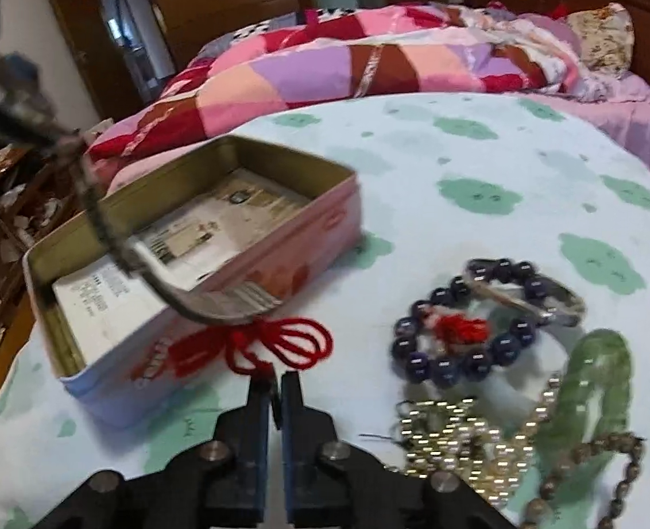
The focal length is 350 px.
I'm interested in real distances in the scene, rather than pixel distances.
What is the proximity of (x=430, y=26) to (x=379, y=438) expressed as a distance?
130.6 centimetres

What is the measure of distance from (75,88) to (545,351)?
11.574ft

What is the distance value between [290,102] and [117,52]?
3.66 m

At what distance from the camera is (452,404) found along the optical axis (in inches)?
5.06

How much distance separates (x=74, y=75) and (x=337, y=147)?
11.033 ft

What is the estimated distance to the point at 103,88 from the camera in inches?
104.90

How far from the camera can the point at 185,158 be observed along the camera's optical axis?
26.4cm

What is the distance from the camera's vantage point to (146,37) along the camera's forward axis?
341.5 cm

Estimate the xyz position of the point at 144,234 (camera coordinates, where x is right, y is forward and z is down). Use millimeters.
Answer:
(-144, 257, -27)

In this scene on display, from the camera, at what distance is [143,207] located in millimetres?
254

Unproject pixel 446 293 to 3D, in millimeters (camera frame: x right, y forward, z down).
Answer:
(63, 174, 14)

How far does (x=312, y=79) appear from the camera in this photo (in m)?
0.78

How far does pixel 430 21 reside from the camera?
1015mm

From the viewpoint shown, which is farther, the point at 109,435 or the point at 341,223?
the point at 341,223

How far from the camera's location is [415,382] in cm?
14.0

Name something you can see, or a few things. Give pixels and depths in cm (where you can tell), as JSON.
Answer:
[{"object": "dark bead bracelet", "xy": [459, 326]}, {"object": "green jade bangle", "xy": [591, 395]}, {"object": "brown bead string", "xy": [614, 481]}, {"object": "open pink tin box", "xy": [200, 257], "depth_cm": 23.1}, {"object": "red cord", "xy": [275, 346]}, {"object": "gold bead chain", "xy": [459, 441]}]

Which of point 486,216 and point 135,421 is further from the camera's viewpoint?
point 486,216

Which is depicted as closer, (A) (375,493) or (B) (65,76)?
(A) (375,493)
